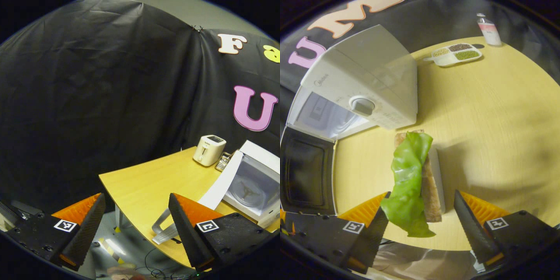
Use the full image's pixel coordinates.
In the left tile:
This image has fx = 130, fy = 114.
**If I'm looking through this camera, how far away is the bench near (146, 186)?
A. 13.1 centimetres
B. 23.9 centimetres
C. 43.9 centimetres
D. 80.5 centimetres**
C

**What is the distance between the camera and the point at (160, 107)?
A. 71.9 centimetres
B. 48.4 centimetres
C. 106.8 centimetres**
A

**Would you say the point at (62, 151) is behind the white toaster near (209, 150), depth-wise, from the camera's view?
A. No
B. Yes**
A

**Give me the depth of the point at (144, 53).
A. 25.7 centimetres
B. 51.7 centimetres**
B

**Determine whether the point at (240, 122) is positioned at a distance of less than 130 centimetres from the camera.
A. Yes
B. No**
A

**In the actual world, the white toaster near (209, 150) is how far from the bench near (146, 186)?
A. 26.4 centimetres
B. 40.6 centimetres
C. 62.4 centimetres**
B

